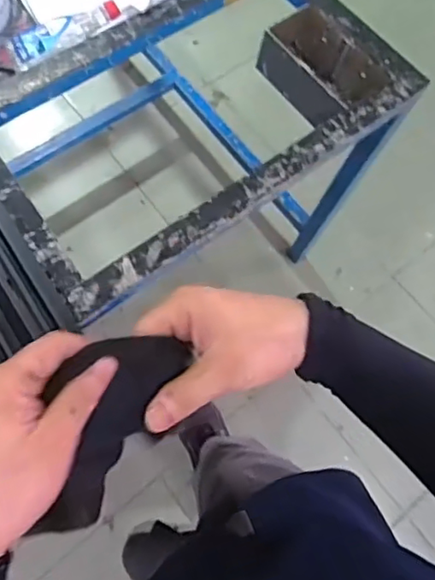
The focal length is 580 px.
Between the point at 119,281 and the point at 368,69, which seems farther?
the point at 368,69

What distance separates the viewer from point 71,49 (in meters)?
0.84

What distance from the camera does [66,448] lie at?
1.192ft

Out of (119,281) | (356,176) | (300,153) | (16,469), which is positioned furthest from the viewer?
(356,176)

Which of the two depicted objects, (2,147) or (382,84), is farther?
(2,147)

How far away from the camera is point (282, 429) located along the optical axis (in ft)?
5.51

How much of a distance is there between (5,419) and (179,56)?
6.080 feet

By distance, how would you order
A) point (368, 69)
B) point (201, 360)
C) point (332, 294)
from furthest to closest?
point (332, 294) → point (368, 69) → point (201, 360)

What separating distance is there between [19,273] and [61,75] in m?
0.34

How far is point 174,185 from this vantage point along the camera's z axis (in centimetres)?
168.8

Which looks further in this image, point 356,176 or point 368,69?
point 356,176

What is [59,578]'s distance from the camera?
141.1cm

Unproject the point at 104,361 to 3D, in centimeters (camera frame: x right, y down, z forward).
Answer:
(-7.3, 4.3, 38.2)

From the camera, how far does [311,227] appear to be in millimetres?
1495

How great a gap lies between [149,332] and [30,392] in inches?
3.48

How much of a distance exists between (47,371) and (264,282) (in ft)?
4.63

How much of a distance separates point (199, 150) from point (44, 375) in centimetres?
148.2

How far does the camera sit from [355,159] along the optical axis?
3.763 feet

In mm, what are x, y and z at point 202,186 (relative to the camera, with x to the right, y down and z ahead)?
(-46, -309, 1708)

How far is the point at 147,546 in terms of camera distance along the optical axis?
1.45m

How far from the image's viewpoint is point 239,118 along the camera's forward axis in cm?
186.0

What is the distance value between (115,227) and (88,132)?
28.7 centimetres

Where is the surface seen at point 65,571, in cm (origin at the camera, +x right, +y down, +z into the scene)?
(-34.6, 61.1, 141.7)
